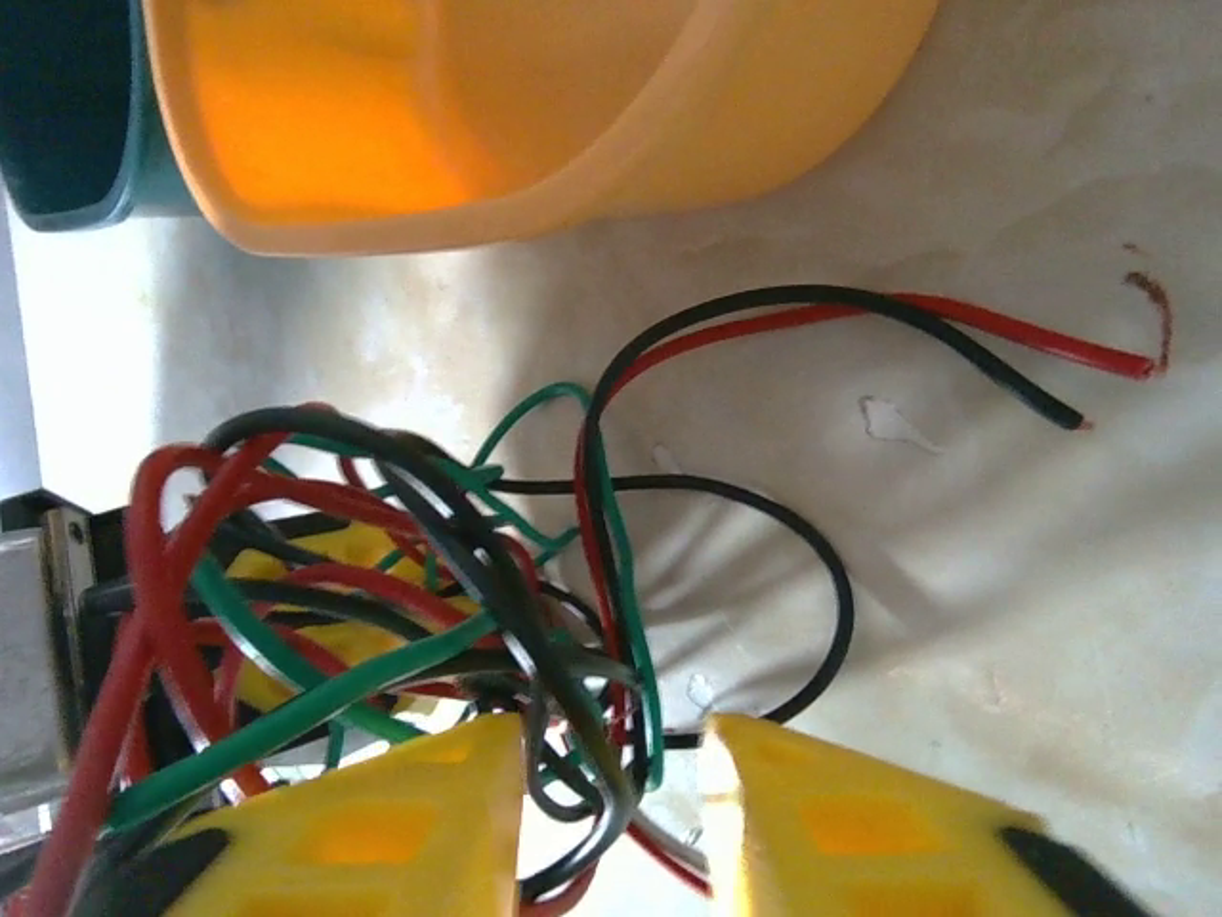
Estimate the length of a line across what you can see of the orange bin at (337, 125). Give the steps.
Actual size ≈ 12.7 cm
Edges: (167, 127), (858, 127)
Size in pixels = 858 − 167 = 691 px
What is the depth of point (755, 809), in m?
0.068
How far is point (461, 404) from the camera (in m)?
0.218
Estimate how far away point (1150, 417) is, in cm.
10.9
